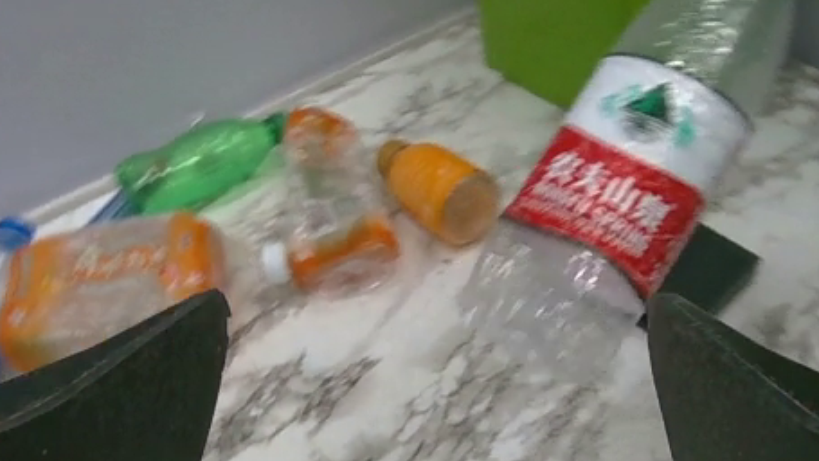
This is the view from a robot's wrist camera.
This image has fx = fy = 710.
Is the label @ (648, 139) still farther away than 0.09 m along the line the tool tip is pointing? True or false?

true

How far does the camera sit from the bottle @ (449, 195) in meters?

approx. 0.543 m

Relative to the gripper, is the label @ (648, 139) on the left? True or false?

false

